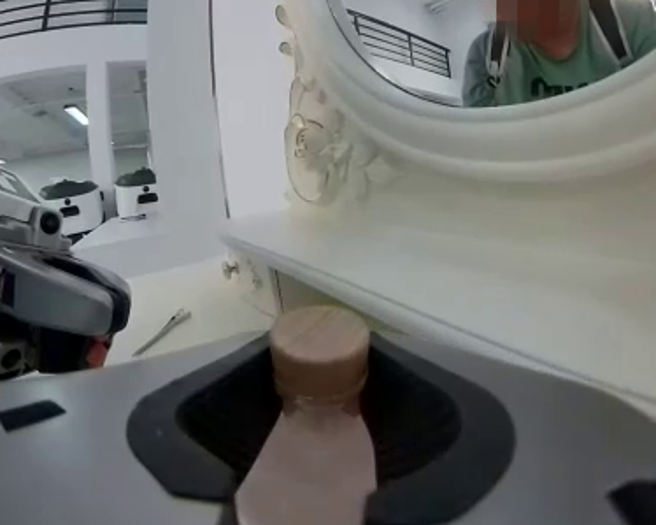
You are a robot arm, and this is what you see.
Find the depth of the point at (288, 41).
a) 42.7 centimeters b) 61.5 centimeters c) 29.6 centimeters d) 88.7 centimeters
c)
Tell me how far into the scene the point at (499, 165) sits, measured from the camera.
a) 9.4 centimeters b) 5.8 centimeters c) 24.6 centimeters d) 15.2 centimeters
d)
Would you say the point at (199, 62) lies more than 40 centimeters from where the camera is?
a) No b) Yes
b)
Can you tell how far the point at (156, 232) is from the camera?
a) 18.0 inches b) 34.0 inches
b)
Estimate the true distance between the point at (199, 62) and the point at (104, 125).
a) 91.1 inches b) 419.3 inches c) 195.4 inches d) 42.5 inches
a)
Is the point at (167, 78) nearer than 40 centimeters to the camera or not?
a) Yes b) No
b)
